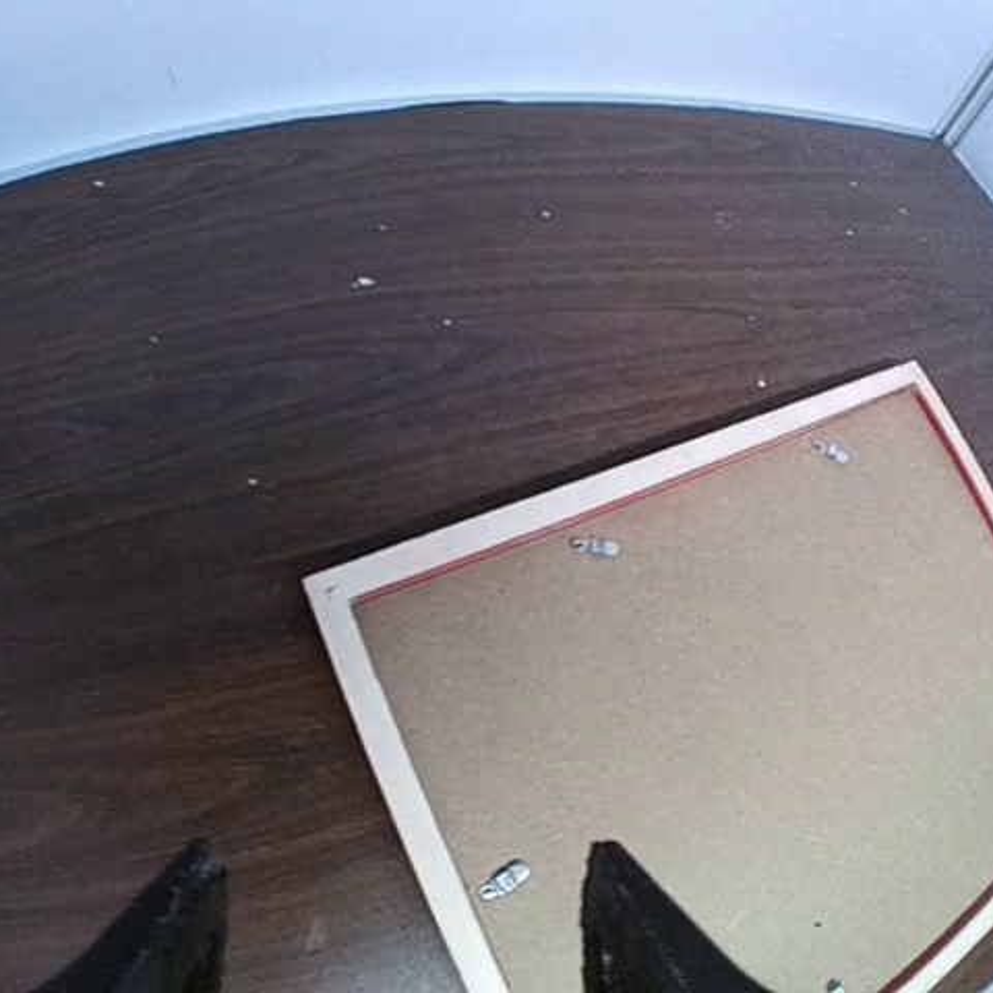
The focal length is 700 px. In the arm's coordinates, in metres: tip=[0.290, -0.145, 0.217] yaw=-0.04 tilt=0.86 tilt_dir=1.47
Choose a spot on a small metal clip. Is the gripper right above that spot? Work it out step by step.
Small metal clip: pixel (512, 874)
Going straight down, the gripper lands at: (370, 838)
Error right in the picture ≈ 0.060 m
Error up in the picture ≈ -0.016 m
Picture right, in the arm's axes = (cos(yaw), sin(yaw)) = (cos(-0.04), sin(-0.04)) = (0.999, -0.040)
Picture up, in the arm's axes = (-sin(yaw), cos(yaw)) = (0.040, 0.999)
Move = error right × picture right + error up × picture up = 0.060 × (0.999, -0.040) + (-0.016) × (0.040, 0.999) = (0.059, -0.018) m
New position = tip + move = (0.290, -0.145) + (0.059, -0.018) = (0.349, -0.163) m
Distance to move = √(0.059² + (-0.018)²) = 0.062 m
Lined up (within 0.02 m)? 0.062 ≥ 0.02, so no
